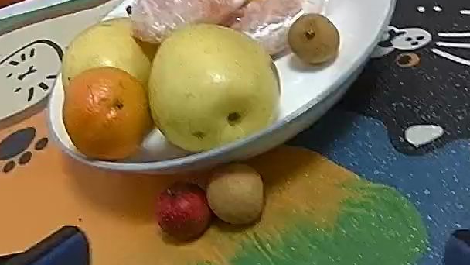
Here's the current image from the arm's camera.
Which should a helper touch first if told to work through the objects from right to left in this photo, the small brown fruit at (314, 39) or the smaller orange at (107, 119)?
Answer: The small brown fruit
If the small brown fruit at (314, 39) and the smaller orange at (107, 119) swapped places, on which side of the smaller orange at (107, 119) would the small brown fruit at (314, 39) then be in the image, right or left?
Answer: Left
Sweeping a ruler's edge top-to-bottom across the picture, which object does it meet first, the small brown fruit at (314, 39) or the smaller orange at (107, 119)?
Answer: The small brown fruit
